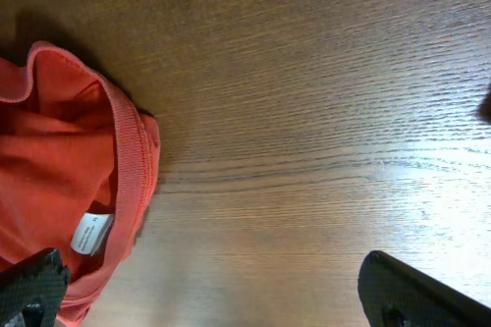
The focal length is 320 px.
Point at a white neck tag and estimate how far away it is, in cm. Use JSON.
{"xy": [93, 227], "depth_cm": 19.3}
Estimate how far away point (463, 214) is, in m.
0.204
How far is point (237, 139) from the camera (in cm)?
20.8
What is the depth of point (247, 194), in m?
0.233
